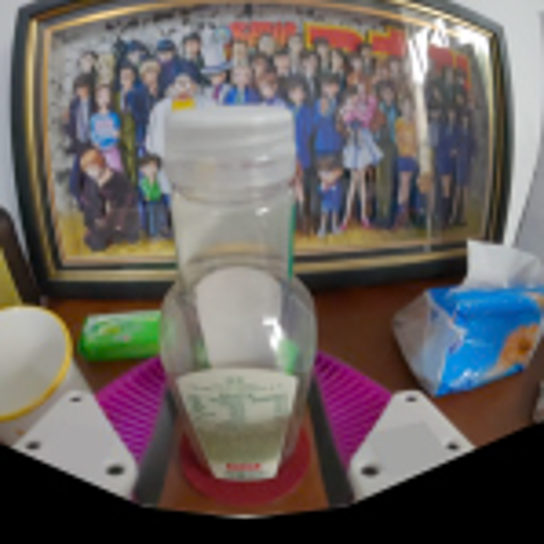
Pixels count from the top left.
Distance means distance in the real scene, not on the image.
est. distance pixel (173, 74) to pixel (74, 334) ... 27.4cm
est. distance pixel (56, 151) to pixel (312, 253) ... 29.1cm
est. distance pixel (432, 396) to pixel (399, 209) ... 20.2cm
farther of pixel (432, 396) and pixel (74, 334) ... pixel (74, 334)
